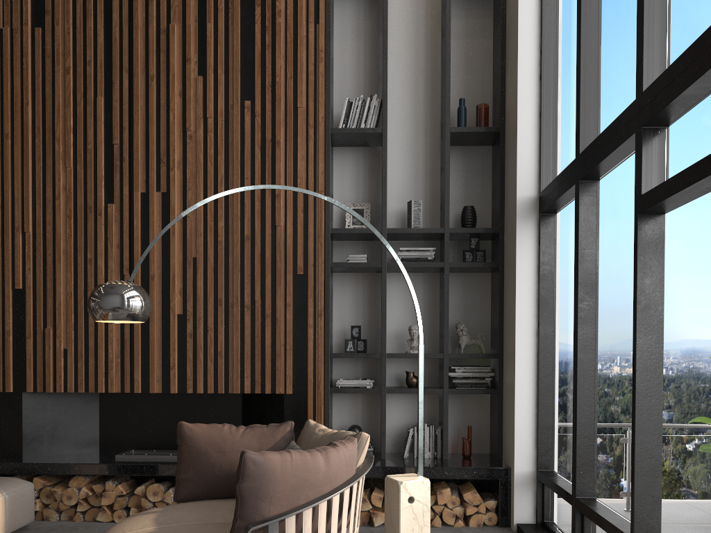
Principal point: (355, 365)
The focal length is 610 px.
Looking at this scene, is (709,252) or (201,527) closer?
(201,527)

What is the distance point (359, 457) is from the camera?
10.9ft

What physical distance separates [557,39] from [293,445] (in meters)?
3.47

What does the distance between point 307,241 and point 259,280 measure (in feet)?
1.63

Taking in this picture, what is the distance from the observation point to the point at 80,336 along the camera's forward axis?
490 centimetres

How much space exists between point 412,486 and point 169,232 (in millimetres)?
2795

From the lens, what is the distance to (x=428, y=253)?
5.01m

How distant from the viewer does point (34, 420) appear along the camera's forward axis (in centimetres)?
503

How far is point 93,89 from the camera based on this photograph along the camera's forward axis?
488 cm

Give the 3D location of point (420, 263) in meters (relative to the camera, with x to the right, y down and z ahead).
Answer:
(0.53, -0.83, 4.96)

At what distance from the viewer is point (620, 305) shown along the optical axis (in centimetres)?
326

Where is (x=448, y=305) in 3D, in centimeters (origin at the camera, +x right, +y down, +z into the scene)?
(76, -49, 496)

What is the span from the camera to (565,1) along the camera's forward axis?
13.9ft

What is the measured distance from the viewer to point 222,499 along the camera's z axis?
384 centimetres

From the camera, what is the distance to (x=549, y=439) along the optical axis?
4.50 metres

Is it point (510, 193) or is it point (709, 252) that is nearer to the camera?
point (510, 193)

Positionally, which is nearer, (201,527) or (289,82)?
(201,527)

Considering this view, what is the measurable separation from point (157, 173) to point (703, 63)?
391cm

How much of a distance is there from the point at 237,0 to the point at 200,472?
370 centimetres

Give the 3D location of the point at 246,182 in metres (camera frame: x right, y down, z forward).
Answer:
(-0.87, -1.46, 4.84)

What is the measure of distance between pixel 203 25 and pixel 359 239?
209 centimetres

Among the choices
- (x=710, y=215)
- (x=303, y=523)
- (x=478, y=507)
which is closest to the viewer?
(x=303, y=523)

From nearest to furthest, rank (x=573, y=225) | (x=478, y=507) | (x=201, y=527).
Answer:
(x=201, y=527)
(x=573, y=225)
(x=478, y=507)
